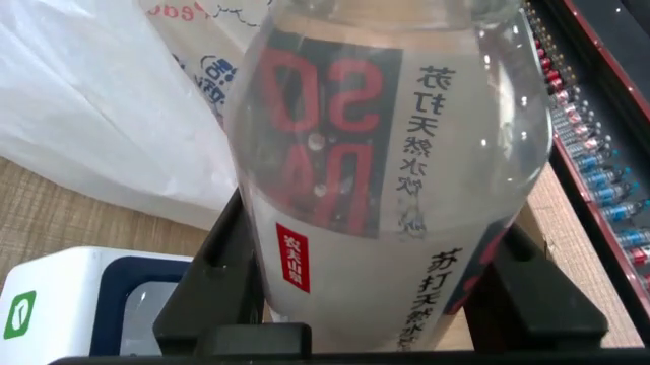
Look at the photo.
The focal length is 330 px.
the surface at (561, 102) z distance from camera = 1.593 metres
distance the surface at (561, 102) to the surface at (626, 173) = 0.418 metres
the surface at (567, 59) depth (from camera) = 1.646 metres
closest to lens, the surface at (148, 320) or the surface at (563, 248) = the surface at (148, 320)
